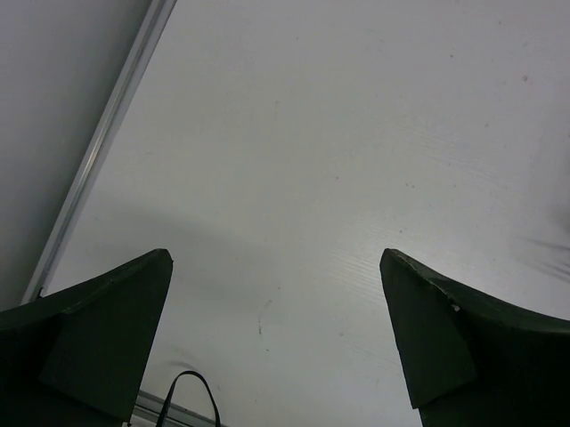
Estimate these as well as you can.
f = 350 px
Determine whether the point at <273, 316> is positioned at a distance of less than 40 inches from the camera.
yes

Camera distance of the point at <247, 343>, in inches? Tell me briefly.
Maybe 16.2 inches.

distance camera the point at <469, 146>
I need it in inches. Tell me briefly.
Depth: 17.2 inches.

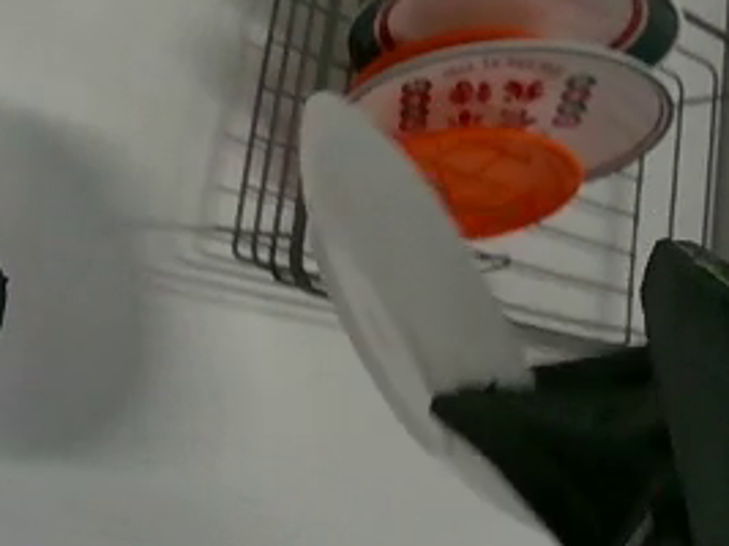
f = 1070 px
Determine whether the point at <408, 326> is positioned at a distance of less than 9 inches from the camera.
no

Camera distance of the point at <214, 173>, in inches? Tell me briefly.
Maybe 24.7 inches.

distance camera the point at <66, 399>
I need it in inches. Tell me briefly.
Depth: 22.4 inches.

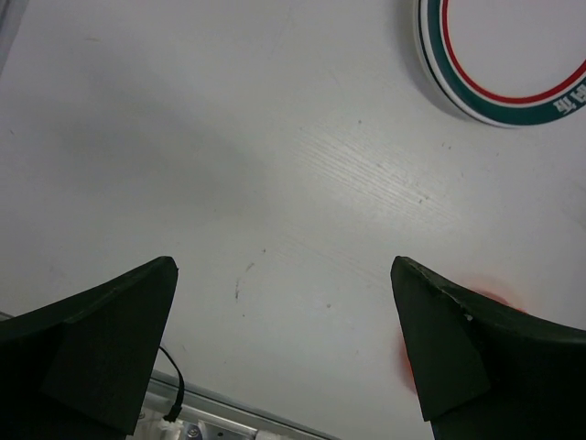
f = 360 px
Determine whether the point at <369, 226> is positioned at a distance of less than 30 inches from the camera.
yes

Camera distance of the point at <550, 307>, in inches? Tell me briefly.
Maybe 15.9 inches.

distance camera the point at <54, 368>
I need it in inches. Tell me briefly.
Depth: 3.0 inches.

